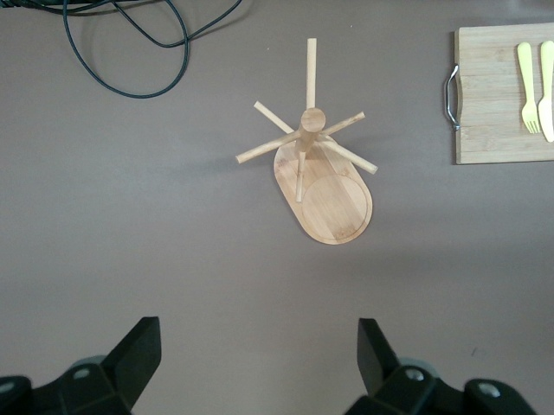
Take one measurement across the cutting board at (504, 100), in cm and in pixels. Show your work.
Real size ≈ 23.7 cm
Edges: (503, 26), (506, 161)
Apparent size = √((506 - 503)² + (161 - 26)²) = 135 px
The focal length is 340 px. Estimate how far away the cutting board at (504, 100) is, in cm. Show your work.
Depth = focal length × real size / apparent size = 340 × 23.7 / 135 = 59.7 cm
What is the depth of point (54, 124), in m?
0.617
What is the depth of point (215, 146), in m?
0.618
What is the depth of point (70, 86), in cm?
61.4
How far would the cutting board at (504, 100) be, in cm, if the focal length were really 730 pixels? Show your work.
Depth = focal length × real size / apparent size = 730 × 23.7 / 135 = 128.2 cm
